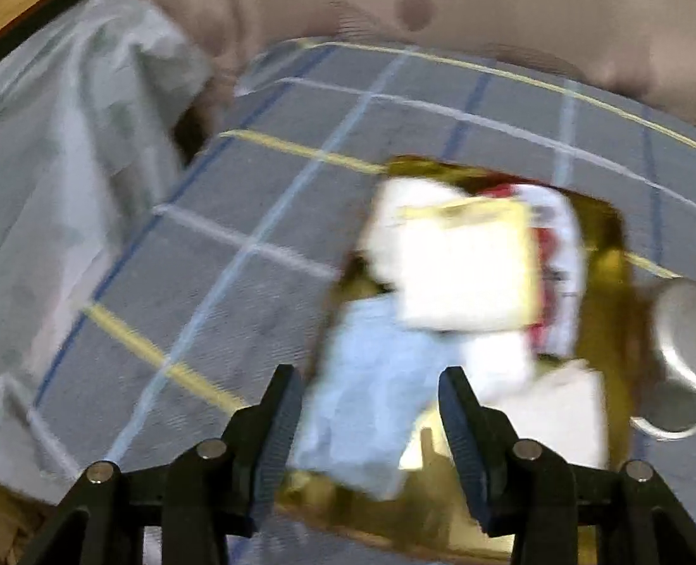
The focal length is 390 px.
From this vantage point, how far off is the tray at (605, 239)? I'd say 228 millimetres.
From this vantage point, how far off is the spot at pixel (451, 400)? I'd say 103 millimetres.
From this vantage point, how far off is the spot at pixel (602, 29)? I'd say 298 millimetres.
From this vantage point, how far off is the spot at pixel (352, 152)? I'd say 331 millimetres.
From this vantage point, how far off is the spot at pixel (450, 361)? I'd say 203 millimetres.
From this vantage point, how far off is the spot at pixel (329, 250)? I'd say 278 millimetres.
